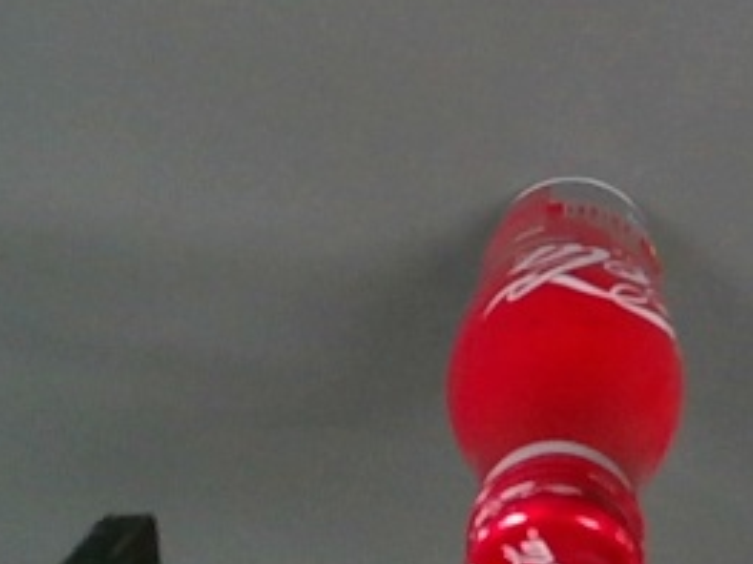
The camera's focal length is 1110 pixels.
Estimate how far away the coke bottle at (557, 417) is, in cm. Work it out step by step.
Physical size ~ 4.7 cm
Endpoints: (450, 417), (677, 417)
Apparent size = 677 - 450 = 227 px
Distance from the camera = focal length * physical size / apparent size = 1110 * 4.7 / 227 = 23.0 cm
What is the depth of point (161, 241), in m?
0.35
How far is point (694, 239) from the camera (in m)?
0.35
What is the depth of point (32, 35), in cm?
33.9
